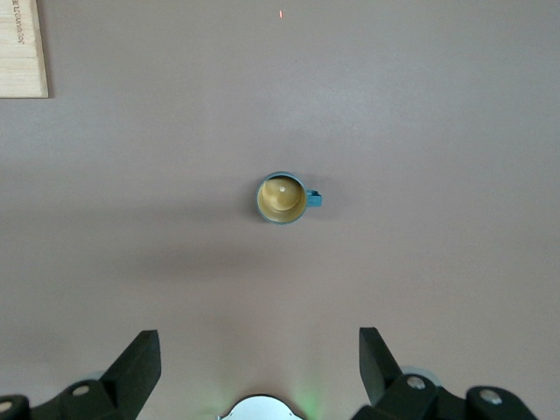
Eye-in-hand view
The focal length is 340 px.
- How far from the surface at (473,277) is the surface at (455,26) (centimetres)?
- approx 45.6 centimetres
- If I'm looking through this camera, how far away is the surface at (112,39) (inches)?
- Its depth is about 23.1 inches.
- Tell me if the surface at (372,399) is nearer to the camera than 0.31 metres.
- yes
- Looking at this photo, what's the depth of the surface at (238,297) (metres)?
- I'd estimate 0.665 metres.
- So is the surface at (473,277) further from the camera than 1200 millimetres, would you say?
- no
